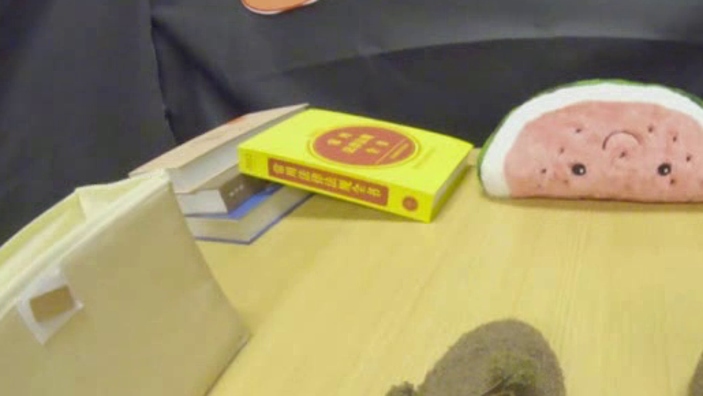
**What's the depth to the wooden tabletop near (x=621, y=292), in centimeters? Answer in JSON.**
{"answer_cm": 28.4}

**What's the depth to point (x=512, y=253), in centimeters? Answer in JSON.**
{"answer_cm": 38.3}

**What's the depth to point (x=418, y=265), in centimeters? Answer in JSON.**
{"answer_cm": 40.8}

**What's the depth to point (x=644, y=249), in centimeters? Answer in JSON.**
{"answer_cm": 32.7}

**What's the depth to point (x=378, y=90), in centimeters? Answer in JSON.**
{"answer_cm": 84.0}

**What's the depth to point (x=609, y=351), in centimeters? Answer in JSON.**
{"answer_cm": 23.4}

